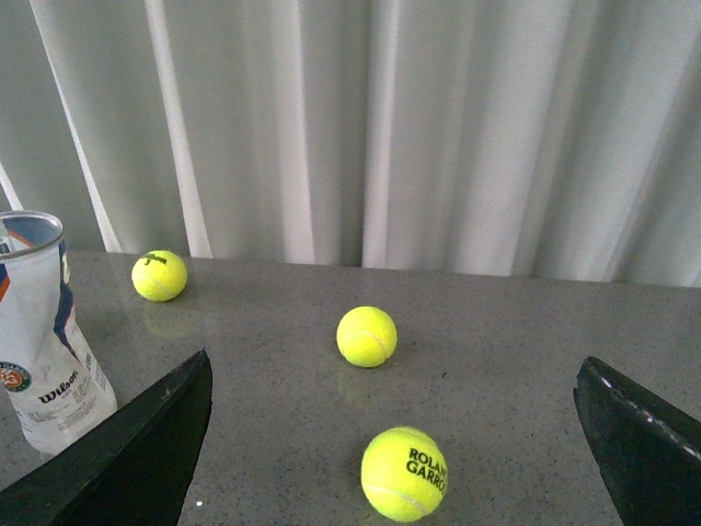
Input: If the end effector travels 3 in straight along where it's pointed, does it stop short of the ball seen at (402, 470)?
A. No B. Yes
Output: B.
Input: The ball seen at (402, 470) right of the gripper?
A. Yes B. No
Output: A.
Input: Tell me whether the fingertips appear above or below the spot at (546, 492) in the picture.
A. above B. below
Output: A.
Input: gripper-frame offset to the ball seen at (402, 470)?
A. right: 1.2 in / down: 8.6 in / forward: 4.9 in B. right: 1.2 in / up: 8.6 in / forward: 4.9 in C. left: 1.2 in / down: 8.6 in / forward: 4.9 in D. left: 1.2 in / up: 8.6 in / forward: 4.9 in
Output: A.
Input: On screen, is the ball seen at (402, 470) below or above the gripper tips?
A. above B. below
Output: B.
